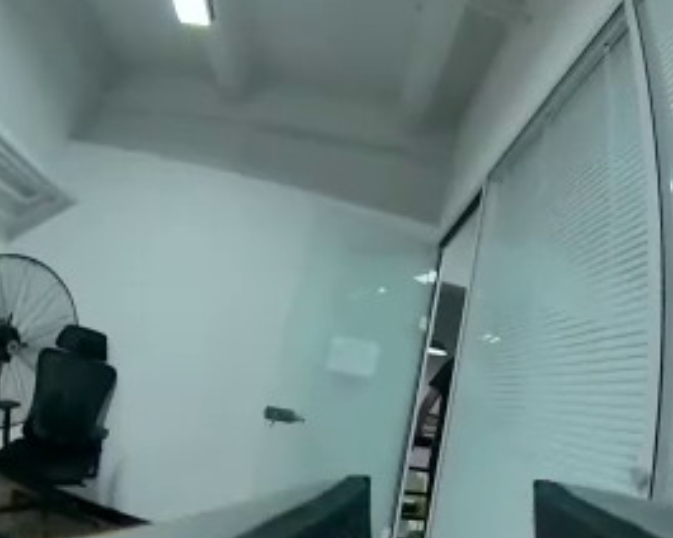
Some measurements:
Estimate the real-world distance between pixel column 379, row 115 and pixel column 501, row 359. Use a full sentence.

From pixel column 379, row 115 to pixel column 501, row 359 it is 2.47 m.

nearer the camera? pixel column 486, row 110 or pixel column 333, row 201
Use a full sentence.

Of pixel column 486, row 110 and pixel column 333, row 201, nearest the camera position is pixel column 486, row 110.

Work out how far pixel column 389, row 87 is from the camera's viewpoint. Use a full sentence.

The camera sees pixel column 389, row 87 at a depth of 2.89 m.

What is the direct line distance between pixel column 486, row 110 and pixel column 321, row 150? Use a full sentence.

Taking depth into account, pixel column 486, row 110 and pixel column 321, row 150 are 1.31 m apart.

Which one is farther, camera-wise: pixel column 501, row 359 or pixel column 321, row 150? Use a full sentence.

Checking pixel column 501, row 359 against pixel column 321, row 150, the farther from the camera turns out to be pixel column 321, row 150.

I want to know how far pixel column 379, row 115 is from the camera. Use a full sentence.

Pixel column 379, row 115 appears at a camera distance of 3.04 m.

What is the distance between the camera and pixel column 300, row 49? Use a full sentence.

Looking through the camera, pixel column 300, row 49 is about 2.77 m away.

